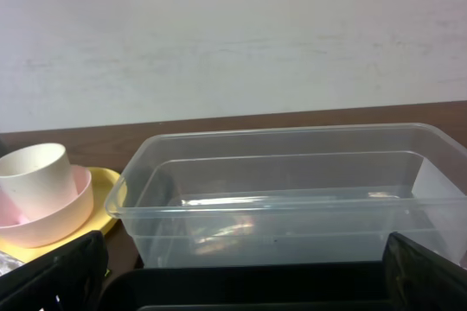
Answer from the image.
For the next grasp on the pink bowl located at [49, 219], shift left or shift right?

left

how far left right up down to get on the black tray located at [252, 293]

right 0.01 m, down 0.14 m

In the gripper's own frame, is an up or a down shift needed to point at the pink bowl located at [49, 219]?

down

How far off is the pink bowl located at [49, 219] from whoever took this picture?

around 0.30 m

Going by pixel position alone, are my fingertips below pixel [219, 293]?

no

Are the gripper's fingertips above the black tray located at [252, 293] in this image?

yes

